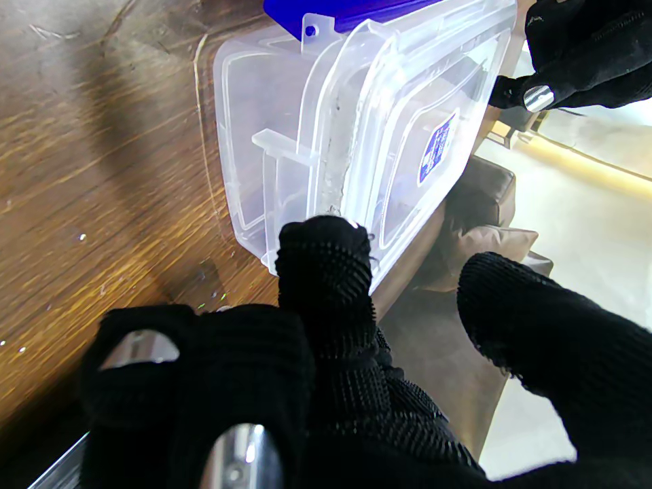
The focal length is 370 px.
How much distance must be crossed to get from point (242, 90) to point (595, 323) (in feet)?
0.478

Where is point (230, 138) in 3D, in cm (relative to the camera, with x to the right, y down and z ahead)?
(-4.6, -5.1, 17.4)

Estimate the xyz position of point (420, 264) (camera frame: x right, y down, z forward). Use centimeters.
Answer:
(15.4, 3.3, 62.3)

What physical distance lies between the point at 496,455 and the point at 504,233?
1.214ft

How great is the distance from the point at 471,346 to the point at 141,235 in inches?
18.95

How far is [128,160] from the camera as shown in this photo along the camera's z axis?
14.1 cm

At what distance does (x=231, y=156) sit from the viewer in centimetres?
18.0

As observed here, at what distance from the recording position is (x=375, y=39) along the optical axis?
0.125 metres

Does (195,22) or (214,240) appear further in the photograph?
(214,240)

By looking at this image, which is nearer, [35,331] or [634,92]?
[35,331]

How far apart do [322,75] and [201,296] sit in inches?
5.88

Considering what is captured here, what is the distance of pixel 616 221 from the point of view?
0.694 metres

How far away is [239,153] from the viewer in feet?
0.582

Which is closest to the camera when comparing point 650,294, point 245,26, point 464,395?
point 245,26

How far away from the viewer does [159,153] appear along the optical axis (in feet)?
0.498

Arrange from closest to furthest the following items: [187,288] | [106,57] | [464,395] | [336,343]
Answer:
[336,343] → [106,57] → [187,288] → [464,395]

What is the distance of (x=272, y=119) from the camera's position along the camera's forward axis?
154mm

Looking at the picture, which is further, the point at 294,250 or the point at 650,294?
the point at 650,294

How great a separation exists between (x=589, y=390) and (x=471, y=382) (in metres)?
0.477

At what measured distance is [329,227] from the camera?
8.0 cm

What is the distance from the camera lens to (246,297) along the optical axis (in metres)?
0.264

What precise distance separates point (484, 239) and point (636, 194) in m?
0.343

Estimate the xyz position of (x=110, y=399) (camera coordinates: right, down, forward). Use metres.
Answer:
(-0.032, 0.023, 0.053)
